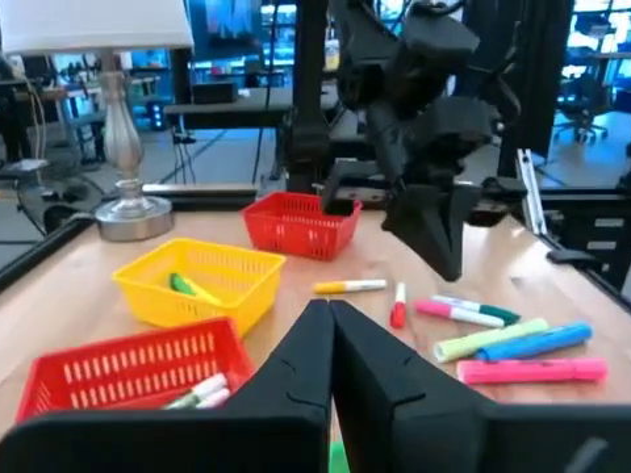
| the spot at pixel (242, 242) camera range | 64.6 cm |
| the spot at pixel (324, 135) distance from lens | 73.5 cm |
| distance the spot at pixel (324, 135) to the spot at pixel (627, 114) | 487.5 cm |
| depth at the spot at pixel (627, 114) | 440.3 cm |
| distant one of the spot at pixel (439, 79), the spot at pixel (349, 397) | the spot at pixel (439, 79) |
